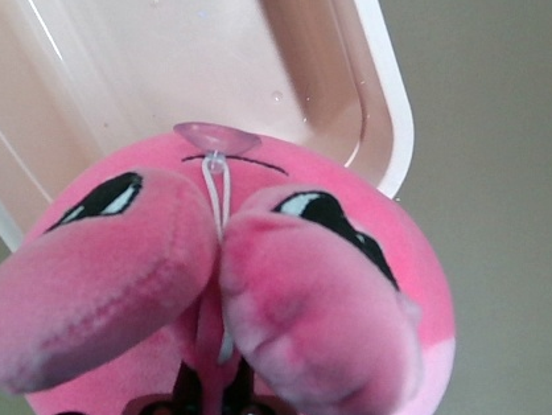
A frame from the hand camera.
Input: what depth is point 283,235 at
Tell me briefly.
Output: From the viewpoint of this photo, point 283,235 is 125 millimeters away.
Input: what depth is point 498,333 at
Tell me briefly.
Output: From the viewpoint of this photo, point 498,333 is 527 millimeters away.
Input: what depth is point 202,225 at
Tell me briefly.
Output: From the viewpoint of this photo, point 202,225 is 129 millimeters away.
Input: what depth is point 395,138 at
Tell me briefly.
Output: From the viewpoint of this photo, point 395,138 is 289 millimeters away.
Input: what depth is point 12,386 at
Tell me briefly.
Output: From the viewpoint of this photo, point 12,386 is 101 millimeters away.
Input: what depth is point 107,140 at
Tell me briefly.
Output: From the viewpoint of this photo, point 107,140 is 403 millimeters away.
